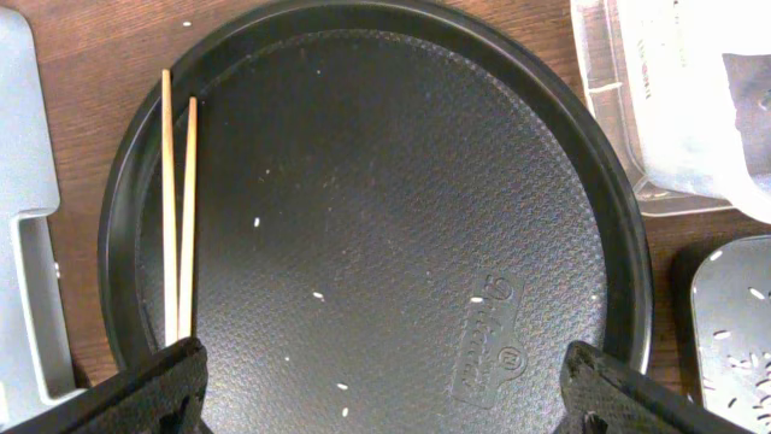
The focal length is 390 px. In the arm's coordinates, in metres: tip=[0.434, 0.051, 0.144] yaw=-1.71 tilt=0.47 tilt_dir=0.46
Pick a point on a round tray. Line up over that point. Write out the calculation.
Round tray: pixel (422, 248)
Where the gripper would land: (450, 263)
Gap right in the picture ≈ -0.017 m
Gap up in the picture ≈ 0.008 m
Picture right, in the arm's axes = (cos(yaw), sin(yaw)) = (cos(-1.71), sin(-1.71)) = (-0.139, -0.990)
Picture up, in the arm's axes = (-sin(yaw), cos(yaw)) = (0.990, -0.139)
Move = gap right * picture right + gap up * picture up = -0.017 * (-0.139, -0.990) + 0.008 * (0.990, -0.139) = (0.010, 0.016) m
Goal = tip + move = (0.434, 0.051) + (0.010, 0.016) = (0.444, 0.067) m
Length of the move = sqrt(0.010^2 + 0.016^2) = 0.019 m
Already lined up (within 0.02 m)? 0.019 < 0.02, so yes
